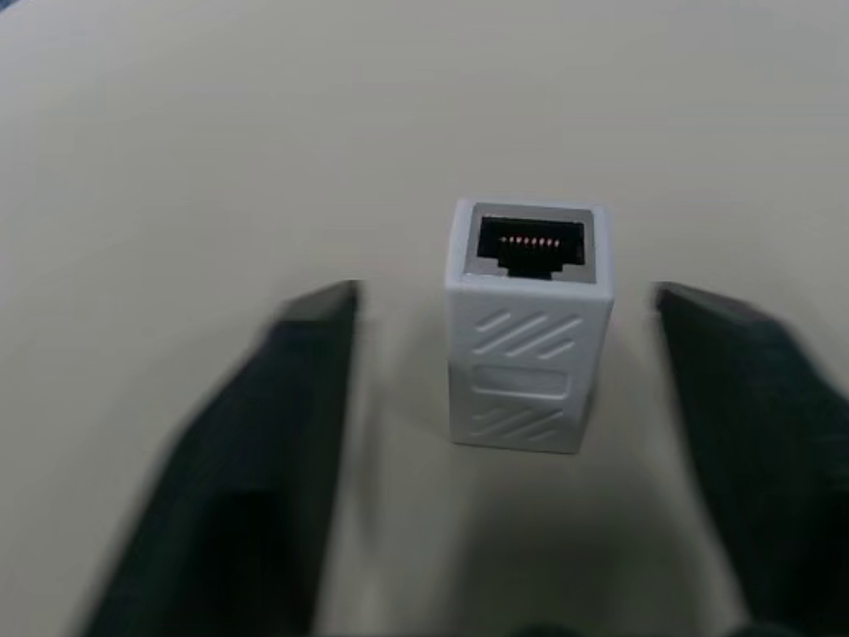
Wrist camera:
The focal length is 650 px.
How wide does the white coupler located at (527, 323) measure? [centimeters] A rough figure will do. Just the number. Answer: 2
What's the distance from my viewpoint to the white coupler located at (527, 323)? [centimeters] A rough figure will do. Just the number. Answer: 9
